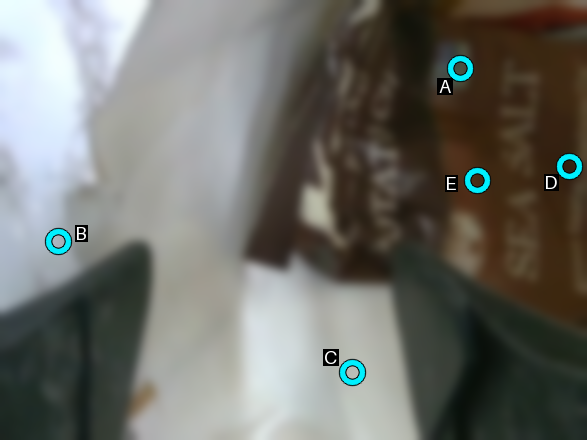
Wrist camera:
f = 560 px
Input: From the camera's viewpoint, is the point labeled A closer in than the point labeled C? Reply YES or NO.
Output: NO
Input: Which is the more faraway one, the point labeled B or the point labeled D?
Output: point labeled D
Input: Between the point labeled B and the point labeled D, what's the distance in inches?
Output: 10.0
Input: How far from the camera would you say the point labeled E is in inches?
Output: 11.4
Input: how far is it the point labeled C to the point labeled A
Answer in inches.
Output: 6.8
